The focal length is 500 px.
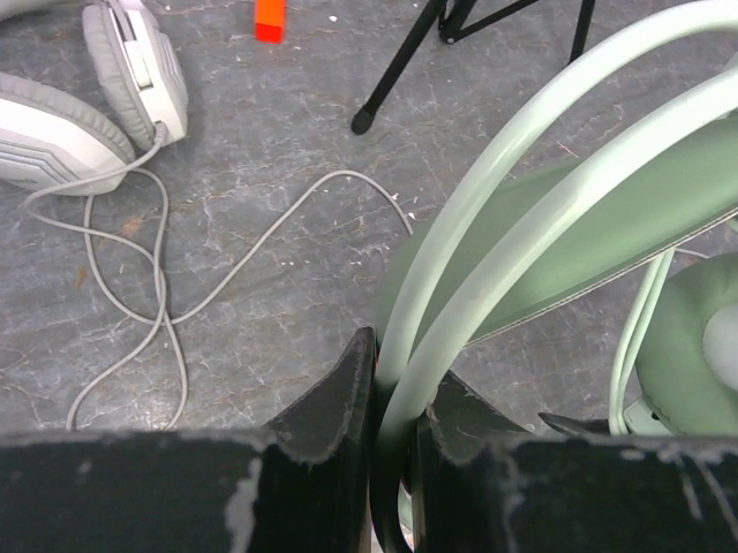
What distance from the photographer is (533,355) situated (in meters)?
0.476

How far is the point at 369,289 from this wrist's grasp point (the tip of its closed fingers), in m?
0.307

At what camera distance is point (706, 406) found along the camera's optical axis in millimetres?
183

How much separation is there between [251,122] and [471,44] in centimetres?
26.4

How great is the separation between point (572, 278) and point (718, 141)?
0.152ft

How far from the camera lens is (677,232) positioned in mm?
100

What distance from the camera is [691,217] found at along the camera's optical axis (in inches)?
3.93

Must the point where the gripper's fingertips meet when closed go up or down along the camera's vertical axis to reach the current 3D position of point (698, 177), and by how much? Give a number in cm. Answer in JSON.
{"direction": "up", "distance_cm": 4.0}

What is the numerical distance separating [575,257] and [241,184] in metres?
0.393

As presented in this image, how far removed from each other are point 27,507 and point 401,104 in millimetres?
519

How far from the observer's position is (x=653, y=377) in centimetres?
19.9

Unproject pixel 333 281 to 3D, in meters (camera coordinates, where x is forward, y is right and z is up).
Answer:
(0.450, -0.031, -0.005)

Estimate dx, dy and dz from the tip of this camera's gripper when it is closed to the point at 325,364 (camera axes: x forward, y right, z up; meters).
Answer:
(0.283, -0.044, -0.057)

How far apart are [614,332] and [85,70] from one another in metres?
0.559

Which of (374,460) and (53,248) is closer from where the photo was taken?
(374,460)

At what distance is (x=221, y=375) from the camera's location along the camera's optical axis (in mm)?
412

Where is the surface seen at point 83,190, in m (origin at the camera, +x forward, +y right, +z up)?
(0.379, -0.210, 0.063)

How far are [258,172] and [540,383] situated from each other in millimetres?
331

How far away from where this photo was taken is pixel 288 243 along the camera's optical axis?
45.0 centimetres

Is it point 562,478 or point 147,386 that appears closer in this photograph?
point 562,478

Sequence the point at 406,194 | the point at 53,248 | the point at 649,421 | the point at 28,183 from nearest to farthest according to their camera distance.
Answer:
the point at 649,421
the point at 28,183
the point at 53,248
the point at 406,194

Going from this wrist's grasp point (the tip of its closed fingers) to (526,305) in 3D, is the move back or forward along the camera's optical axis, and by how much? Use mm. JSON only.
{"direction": "back", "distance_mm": 46}

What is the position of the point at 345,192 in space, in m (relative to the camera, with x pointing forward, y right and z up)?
(0.474, -0.022, 0.079)

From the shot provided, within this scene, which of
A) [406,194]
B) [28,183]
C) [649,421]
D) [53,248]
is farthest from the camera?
[406,194]

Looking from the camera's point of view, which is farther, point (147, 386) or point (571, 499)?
point (147, 386)

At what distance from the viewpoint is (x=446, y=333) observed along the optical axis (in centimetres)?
8.8

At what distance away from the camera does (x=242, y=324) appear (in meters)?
0.425
